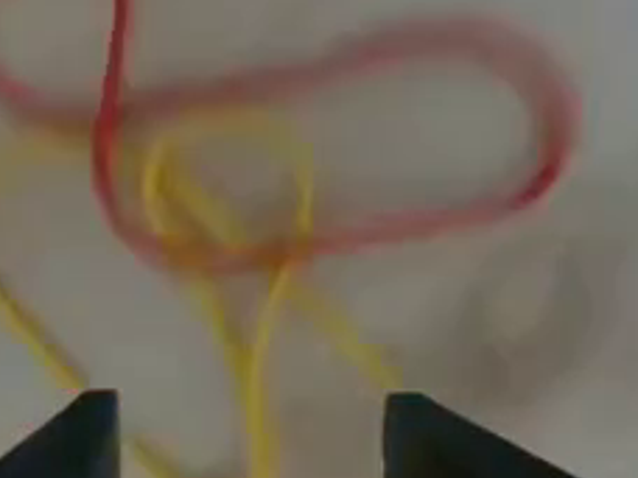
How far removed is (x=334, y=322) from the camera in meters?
0.15

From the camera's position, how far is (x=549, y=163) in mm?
148

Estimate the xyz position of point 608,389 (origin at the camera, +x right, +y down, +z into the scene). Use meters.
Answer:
(0.046, 0.025, 0.159)

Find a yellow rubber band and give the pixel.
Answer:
(250, 384)

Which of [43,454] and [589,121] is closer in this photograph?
[43,454]

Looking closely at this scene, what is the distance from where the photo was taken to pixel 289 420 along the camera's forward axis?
15.7 cm

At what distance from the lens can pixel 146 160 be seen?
142mm

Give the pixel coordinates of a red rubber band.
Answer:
(200, 90)

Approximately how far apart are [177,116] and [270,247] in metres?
0.03

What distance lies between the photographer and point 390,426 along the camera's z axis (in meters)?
0.11

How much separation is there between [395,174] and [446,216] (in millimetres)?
11

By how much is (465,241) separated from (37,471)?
8.9 centimetres

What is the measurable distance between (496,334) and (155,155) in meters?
0.06

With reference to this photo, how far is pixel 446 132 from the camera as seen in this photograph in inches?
5.73

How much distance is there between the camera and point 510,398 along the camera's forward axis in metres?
0.16

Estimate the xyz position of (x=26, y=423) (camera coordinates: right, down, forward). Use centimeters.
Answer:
(-5.2, 3.3, 15.3)

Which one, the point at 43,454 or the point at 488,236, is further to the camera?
the point at 488,236

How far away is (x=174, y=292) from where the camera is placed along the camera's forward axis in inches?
5.86
